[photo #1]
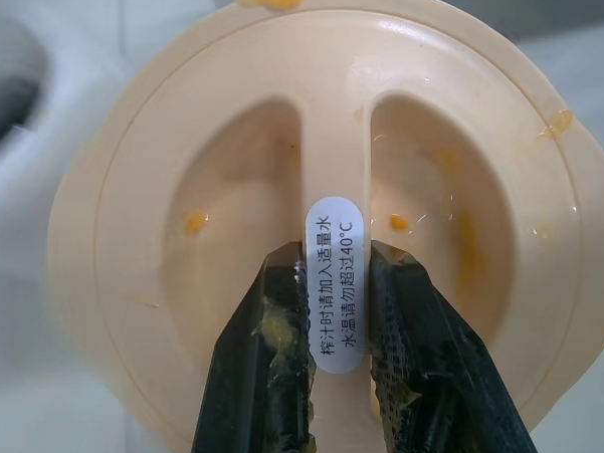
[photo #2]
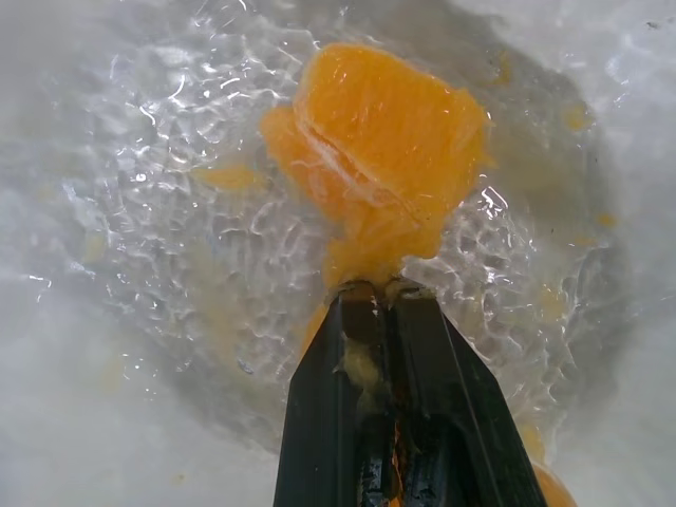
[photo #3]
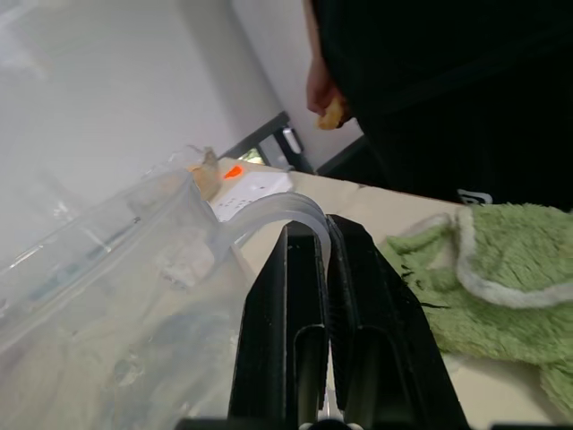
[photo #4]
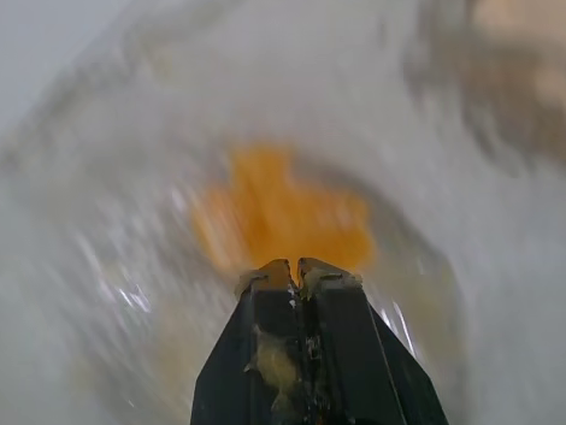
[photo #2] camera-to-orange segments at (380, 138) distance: 8.0 centimetres
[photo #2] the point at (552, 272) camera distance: 10.1 centimetres
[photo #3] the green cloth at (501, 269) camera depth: 18.5 centimetres
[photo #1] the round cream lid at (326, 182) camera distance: 9.1 centimetres
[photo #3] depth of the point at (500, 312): 18.7 centimetres
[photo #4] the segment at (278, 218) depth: 17.3 centimetres
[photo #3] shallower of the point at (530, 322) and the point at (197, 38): the point at (530, 322)
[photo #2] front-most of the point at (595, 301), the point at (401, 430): the point at (401, 430)
